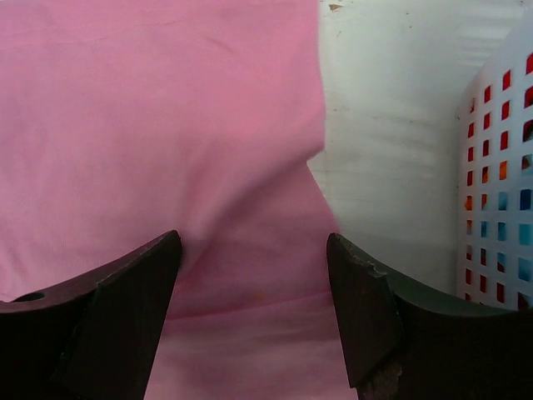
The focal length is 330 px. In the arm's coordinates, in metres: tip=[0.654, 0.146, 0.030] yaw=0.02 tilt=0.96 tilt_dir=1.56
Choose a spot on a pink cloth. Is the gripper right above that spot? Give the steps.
Pink cloth: pixel (156, 117)
Spot straight below the gripper: (252, 241)
Gap right in the picture ~ -0.046 m
Gap up in the picture ~ 0.057 m
Picture right, in the arm's axes = (cos(yaw), sin(yaw)) = (cos(0.02), sin(0.02)) = (1.000, 0.020)
Picture up, in the arm's axes = (-sin(yaw), cos(yaw)) = (-0.020, 1.000)
Move = gap right * picture right + gap up * picture up = -0.046 * (1.000, 0.020) + 0.057 * (-0.020, 1.000) = (-0.047, 0.056) m
Target = tip + move = (0.654, 0.146) + (-0.047, 0.056) = (0.607, 0.202) m
Distance to move = sqrt((-0.047)**2 + 0.056**2) = 0.073 m
Lined up (within 0.02 m)? 0.073 >= 0.02, so no
